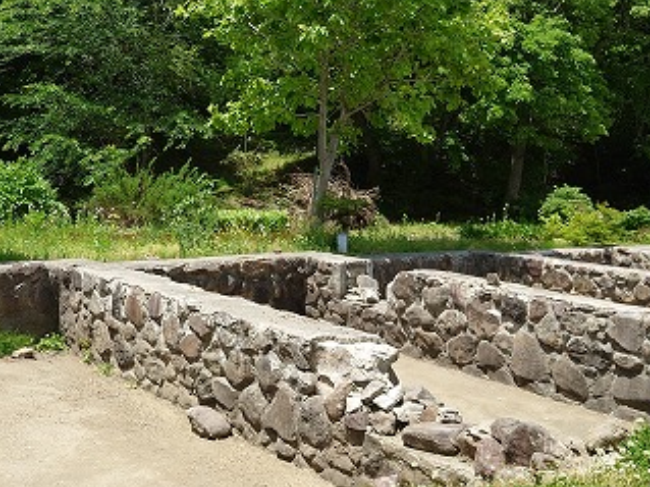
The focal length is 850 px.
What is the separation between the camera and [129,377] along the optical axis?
8028 millimetres

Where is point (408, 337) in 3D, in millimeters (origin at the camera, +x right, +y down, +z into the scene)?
(914, 1035, 9616)

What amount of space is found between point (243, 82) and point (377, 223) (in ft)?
15.3

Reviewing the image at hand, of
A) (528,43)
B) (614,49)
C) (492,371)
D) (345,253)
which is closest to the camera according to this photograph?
(492,371)

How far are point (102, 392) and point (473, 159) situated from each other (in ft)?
57.3

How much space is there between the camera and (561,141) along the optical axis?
2036cm

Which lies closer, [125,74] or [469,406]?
[469,406]

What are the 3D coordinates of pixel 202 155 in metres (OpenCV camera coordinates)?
(-3.01, -2.16, 20.64)

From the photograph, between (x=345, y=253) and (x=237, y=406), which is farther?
(x=345, y=253)

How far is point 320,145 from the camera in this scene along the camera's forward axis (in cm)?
1341

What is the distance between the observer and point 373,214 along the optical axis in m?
17.1

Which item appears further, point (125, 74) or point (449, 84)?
point (125, 74)

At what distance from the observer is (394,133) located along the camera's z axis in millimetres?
21382

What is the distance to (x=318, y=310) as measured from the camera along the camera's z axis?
429 inches

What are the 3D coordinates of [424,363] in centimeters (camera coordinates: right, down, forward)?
(105, 127, 922)

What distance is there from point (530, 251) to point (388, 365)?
7780 millimetres

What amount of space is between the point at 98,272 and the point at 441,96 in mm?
6888

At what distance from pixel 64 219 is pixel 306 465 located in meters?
8.81

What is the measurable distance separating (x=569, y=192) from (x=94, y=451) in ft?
48.4

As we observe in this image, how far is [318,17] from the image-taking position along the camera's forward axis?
12283 millimetres

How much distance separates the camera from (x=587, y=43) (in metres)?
19.0

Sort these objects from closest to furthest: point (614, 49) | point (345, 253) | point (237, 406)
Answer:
point (237, 406), point (345, 253), point (614, 49)

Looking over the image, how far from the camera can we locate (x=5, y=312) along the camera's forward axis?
361 inches
